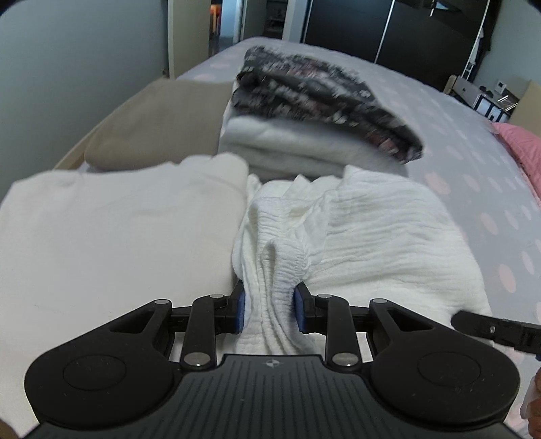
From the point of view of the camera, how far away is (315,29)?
1.719 metres

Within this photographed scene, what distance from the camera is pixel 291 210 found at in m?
0.152

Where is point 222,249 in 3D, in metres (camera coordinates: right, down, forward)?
(-0.034, 0.015, 0.171)

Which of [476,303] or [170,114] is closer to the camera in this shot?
[476,303]

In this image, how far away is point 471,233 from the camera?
39.5 centimetres

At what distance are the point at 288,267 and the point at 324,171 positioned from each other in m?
0.191

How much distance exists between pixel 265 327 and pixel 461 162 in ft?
2.557

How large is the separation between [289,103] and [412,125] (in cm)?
61.5

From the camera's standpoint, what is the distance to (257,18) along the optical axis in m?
2.759

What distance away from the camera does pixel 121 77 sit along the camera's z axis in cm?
111.9

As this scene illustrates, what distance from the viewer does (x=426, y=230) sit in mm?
155

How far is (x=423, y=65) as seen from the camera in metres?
1.674

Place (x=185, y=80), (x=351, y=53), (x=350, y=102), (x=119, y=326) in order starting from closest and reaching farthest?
(x=119, y=326) → (x=350, y=102) → (x=185, y=80) → (x=351, y=53)

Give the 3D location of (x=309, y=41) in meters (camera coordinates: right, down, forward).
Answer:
(0.345, -1.693, 1.821)

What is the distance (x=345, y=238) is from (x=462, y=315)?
12.0 cm

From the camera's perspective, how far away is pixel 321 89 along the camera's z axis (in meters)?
0.236

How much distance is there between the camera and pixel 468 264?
0.509ft

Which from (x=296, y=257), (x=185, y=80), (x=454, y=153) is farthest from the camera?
(x=454, y=153)

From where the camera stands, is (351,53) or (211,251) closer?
(211,251)

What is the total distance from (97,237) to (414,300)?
22.5cm

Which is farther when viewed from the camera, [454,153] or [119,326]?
[454,153]

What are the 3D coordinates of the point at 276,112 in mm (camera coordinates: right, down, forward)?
(6, -124, 254)

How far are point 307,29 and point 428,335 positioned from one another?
8.112 feet
